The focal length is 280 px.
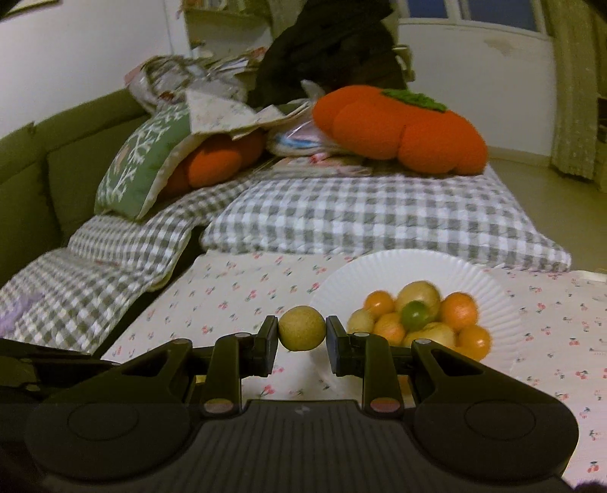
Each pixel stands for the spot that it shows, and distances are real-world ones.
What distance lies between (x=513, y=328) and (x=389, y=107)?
41.2 centimetres

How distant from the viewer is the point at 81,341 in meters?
0.304

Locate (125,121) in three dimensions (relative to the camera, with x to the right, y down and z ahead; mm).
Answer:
(-638, -494, 794)

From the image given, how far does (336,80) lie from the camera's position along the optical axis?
0.948 meters

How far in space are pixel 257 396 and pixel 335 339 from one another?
18.9 centimetres

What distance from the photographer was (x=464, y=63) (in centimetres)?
145.8

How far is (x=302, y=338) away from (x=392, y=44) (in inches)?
50.25

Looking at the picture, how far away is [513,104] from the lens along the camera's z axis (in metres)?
1.437

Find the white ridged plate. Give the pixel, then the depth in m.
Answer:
(493,292), 0.250 m

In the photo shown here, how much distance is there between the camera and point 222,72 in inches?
45.34

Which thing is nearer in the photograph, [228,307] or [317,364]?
[317,364]

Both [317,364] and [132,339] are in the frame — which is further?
[132,339]

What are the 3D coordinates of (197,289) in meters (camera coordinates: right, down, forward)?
(-0.161, 0.049, 0.416)

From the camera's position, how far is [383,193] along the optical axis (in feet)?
1.386

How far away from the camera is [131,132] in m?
0.807

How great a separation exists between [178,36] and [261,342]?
1731mm

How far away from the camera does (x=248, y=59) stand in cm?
115.2

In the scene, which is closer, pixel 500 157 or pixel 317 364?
pixel 317 364
